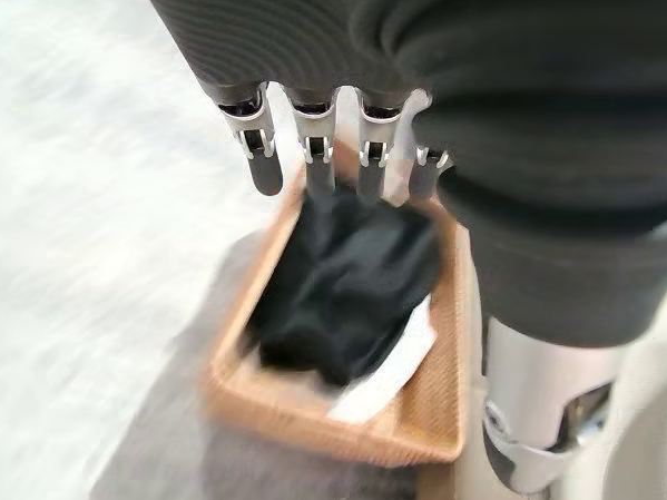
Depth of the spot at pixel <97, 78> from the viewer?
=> roughly 67.6 centimeters
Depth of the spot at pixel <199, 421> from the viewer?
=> roughly 46.5 centimeters
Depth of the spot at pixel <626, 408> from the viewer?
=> roughly 33.8 centimeters
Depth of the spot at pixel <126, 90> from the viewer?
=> roughly 68.8 centimeters
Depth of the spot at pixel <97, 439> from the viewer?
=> roughly 41.8 centimeters
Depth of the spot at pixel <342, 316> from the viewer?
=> roughly 42.1 centimeters
